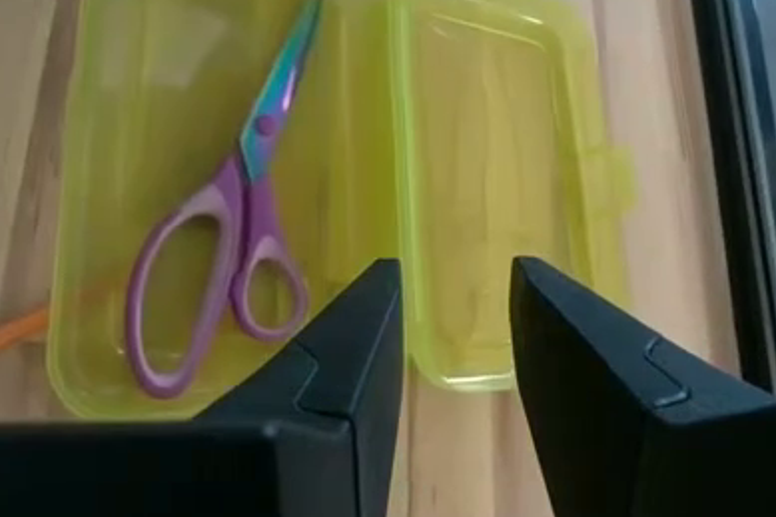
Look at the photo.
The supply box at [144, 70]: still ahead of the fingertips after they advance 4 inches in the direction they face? Yes
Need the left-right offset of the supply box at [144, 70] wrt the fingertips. 4.9 inches left
